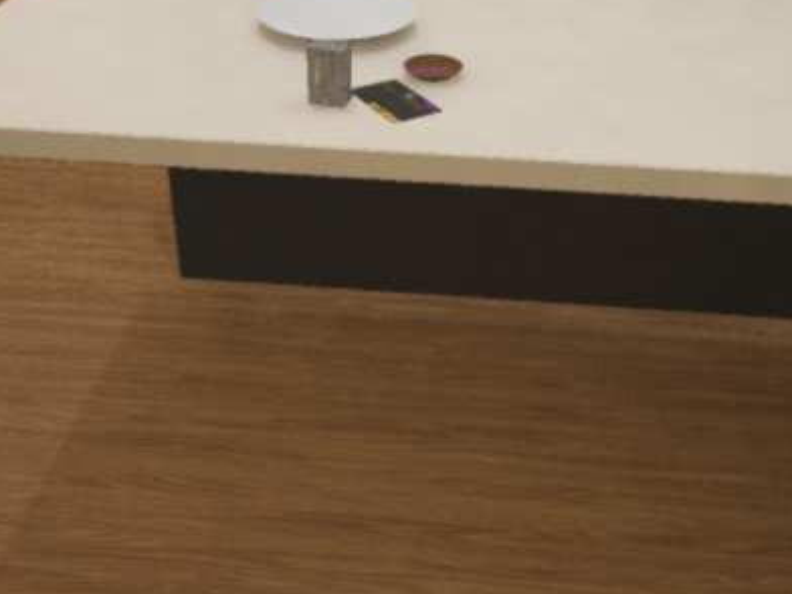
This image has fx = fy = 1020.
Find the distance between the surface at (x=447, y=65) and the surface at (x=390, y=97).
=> roughly 9.3 cm
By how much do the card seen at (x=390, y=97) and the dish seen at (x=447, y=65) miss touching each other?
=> roughly 1.2 cm
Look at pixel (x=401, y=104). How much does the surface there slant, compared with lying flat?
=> roughly 0°
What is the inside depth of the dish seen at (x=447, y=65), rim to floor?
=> roughly 0.8 cm
